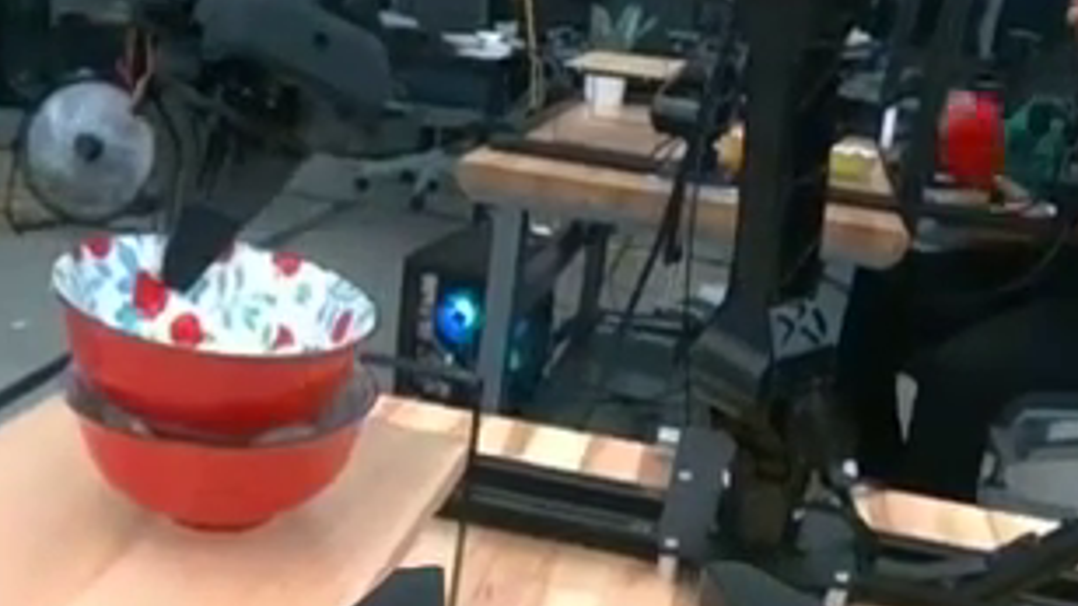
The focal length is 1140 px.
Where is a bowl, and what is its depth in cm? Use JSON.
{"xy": [218, 359], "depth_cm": 39.6}
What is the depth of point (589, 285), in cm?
317.4
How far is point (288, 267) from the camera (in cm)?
48.1
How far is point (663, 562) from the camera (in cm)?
74.5
